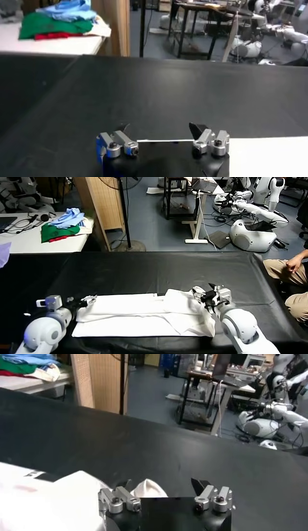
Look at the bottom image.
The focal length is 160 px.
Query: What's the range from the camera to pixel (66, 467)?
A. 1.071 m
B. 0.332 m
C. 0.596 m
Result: B
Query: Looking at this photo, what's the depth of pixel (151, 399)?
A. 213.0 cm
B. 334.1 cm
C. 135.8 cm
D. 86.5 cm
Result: B
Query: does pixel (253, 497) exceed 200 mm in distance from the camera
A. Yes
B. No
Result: A
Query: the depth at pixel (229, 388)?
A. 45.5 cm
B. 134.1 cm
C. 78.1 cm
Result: B
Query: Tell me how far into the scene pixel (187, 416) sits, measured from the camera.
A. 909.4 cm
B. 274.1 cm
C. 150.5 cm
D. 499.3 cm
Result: B
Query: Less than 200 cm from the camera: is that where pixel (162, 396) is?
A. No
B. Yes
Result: A
